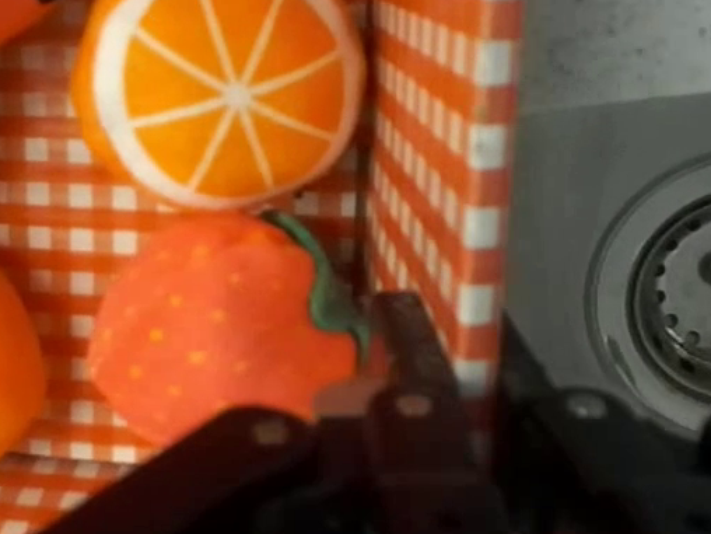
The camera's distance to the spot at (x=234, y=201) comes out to twenty centimetres.
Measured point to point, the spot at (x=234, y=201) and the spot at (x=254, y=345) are three centimetres apart.
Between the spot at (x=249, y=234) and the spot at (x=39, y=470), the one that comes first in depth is the spot at (x=249, y=234).
